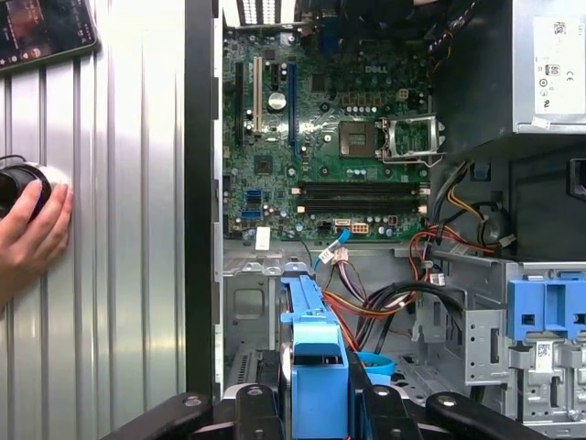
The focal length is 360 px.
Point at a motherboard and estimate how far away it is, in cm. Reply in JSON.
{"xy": [330, 126], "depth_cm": 42.4}
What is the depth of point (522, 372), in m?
0.291
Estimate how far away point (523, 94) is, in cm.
29.0
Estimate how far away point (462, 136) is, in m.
0.369
